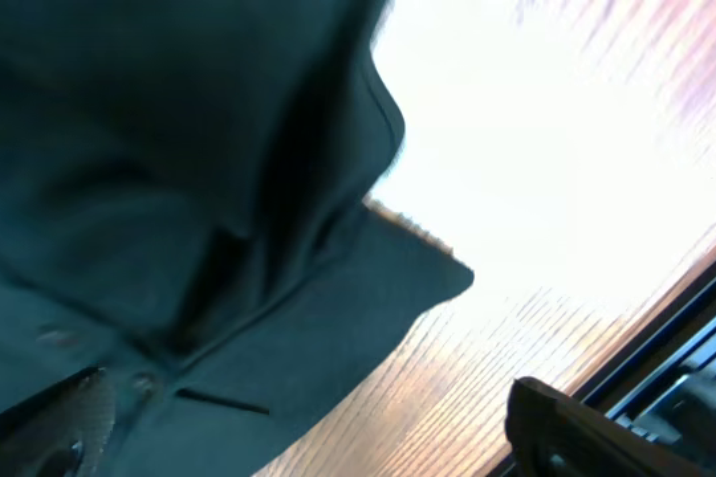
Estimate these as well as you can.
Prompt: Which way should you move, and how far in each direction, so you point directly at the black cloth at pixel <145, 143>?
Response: 51 mm to the left and 40 mm up to line up with the black cloth.

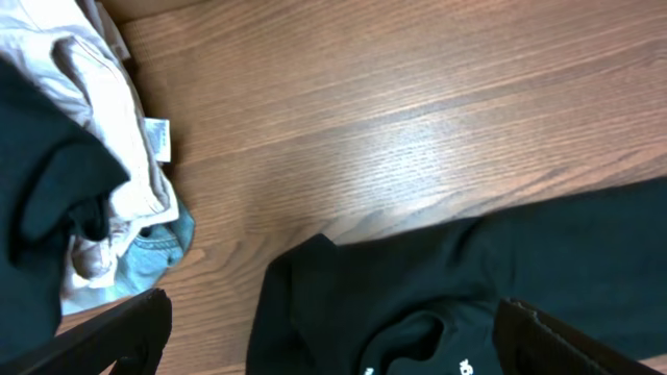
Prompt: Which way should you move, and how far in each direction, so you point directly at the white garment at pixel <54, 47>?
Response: 213 mm to the left and 56 mm up to line up with the white garment at pixel <54, 47>.

